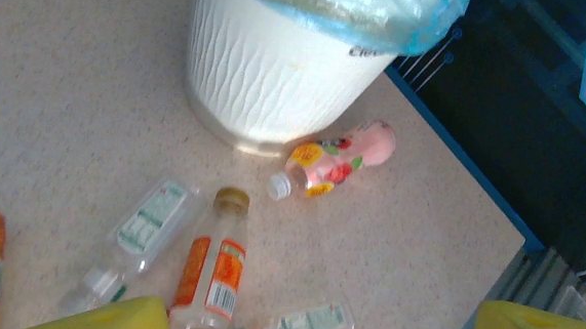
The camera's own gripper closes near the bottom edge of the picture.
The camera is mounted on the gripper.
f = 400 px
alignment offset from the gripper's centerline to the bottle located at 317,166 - Left by 0.004 meters, down by 0.144 meters.
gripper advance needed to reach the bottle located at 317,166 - 0.378 meters.
